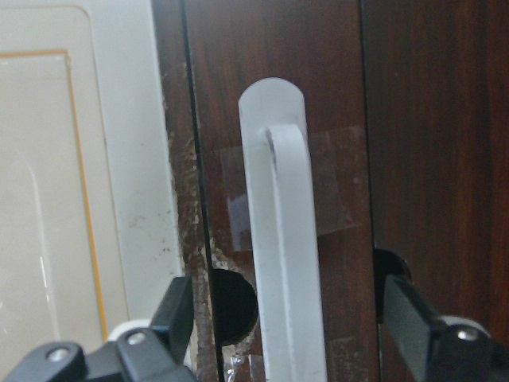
[request] Need to align with the white handle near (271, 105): what's my horizontal and vertical correction? I need it in inches. Roughly is fine.
[reply] Left 0 inches and up 3 inches.
[request] What's the along-axis gap between the gripper tips and the white handle? I need it in inches. Roughly is fine.
[reply] 1 inch.
